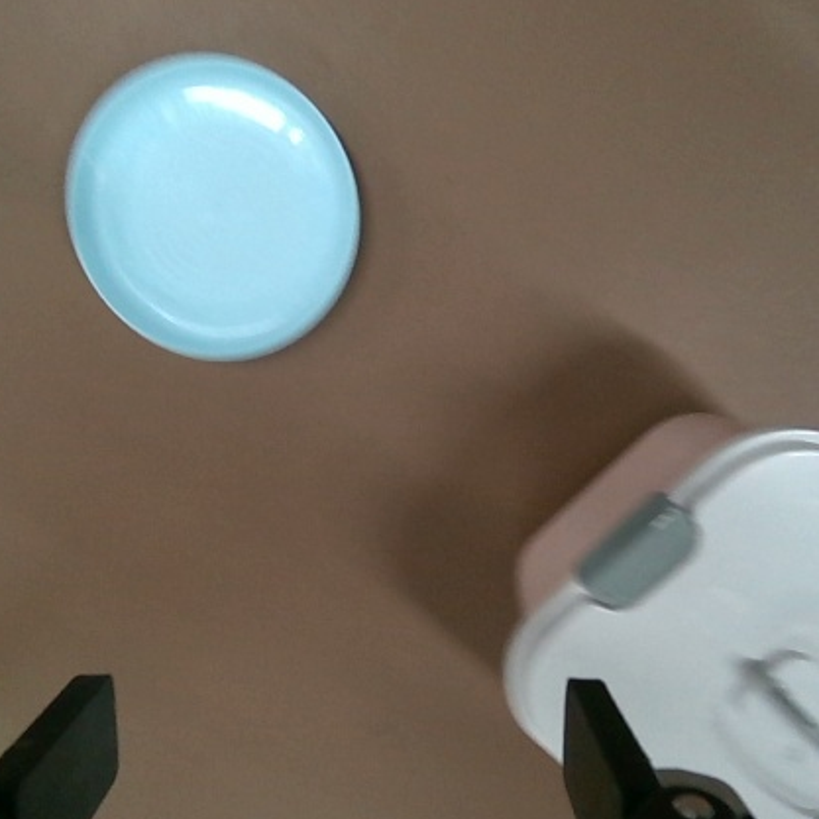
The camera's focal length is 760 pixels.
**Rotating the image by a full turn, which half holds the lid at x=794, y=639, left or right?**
right

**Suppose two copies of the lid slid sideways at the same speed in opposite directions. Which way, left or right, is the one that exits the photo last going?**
left

